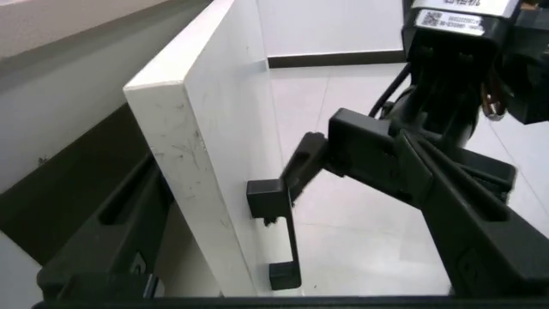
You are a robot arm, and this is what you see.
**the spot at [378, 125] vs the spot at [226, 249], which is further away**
spot at [378, 125]

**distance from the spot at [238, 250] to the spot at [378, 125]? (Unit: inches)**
5.0

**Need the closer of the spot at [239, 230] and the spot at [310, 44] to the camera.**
spot at [239, 230]

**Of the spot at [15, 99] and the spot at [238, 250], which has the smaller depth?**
spot at [238, 250]

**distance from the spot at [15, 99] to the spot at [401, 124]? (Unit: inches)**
8.8

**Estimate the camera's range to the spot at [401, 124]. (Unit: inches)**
7.2

